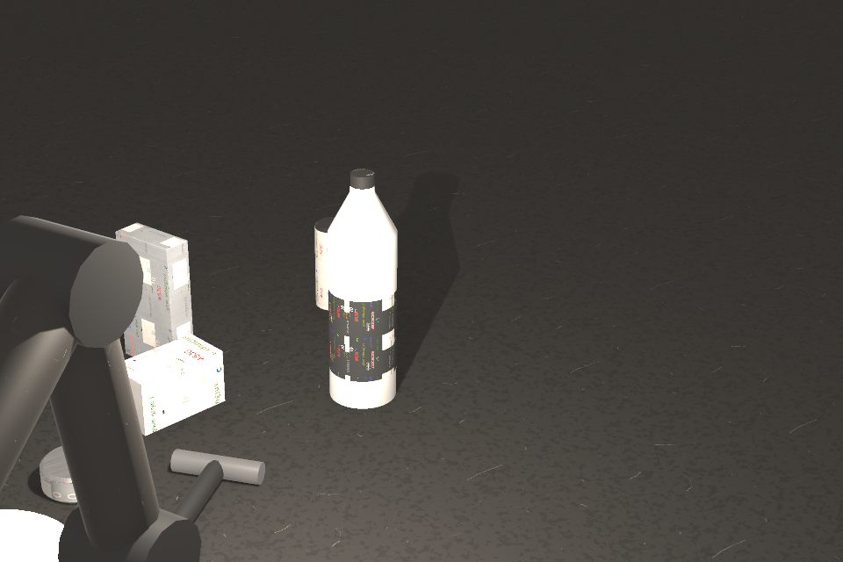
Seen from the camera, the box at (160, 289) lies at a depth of 1.89 m.
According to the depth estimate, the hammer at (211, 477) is 1.67 m from the camera.
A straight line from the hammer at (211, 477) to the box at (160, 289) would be 0.33 m long.
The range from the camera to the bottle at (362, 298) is 1.79 m.
